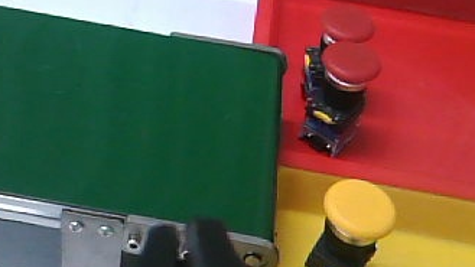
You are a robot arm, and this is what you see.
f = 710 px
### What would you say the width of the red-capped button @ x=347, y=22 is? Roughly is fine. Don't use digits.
three centimetres

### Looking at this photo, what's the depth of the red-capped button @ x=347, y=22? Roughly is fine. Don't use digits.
forty-nine centimetres

